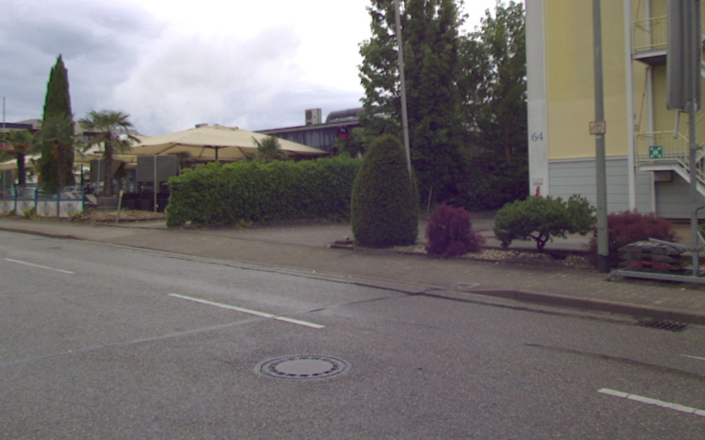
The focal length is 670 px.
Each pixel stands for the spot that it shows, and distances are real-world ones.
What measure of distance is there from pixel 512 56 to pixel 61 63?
67.3 feet

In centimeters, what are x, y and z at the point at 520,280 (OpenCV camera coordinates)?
(262, 91, 1050)

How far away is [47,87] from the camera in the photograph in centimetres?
2857

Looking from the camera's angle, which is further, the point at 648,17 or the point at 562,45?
the point at 562,45

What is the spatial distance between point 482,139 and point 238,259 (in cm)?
2562

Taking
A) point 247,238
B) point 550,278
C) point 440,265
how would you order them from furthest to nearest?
point 247,238 → point 440,265 → point 550,278

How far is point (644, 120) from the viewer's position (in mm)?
21386

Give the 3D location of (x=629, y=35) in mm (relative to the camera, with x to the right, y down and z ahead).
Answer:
(8395, -5410, 19723)

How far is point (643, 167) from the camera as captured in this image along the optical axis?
21514 millimetres

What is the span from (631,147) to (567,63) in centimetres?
458

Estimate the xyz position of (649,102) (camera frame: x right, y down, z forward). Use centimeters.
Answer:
(957, -368, 2119)

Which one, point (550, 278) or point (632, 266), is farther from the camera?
point (550, 278)

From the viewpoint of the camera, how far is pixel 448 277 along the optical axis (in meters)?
11.0

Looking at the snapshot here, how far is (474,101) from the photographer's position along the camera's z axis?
105ft

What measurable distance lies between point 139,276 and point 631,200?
48.0 ft

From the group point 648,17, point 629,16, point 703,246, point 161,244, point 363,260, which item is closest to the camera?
point 703,246

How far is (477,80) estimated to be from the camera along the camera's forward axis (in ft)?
101

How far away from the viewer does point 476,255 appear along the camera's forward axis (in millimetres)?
12572

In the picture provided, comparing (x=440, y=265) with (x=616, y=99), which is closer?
(x=440, y=265)

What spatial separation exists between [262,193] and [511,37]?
16.0 metres

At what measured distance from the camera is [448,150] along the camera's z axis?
90.2ft

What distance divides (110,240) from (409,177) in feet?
31.3

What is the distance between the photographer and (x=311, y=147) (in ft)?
104
